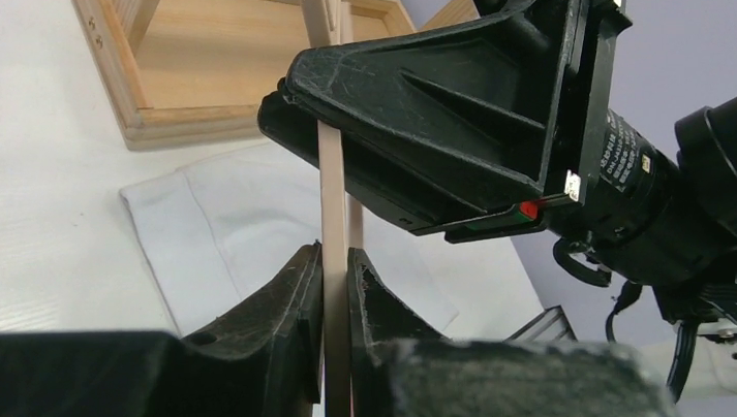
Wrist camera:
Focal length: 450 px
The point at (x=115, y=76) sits 0.422 m from the camera.
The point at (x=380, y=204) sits 0.176 m from the camera.
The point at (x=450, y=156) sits 0.131 m from the camera.
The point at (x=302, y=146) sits 0.150 m from the camera.
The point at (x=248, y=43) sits 0.597 m from the camera.
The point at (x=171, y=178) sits 0.450 m from the camera.
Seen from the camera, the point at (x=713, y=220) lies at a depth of 0.200 m.
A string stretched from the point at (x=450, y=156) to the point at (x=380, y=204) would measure 0.051 m.
